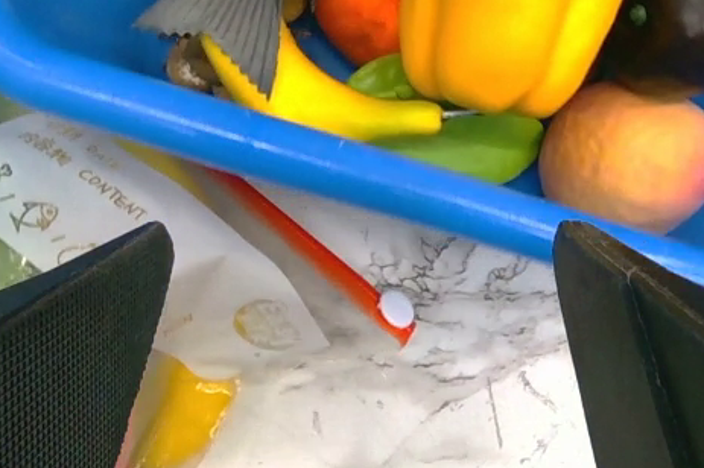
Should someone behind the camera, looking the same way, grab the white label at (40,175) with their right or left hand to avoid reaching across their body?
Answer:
Left
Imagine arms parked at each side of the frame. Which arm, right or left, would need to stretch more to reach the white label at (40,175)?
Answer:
Right
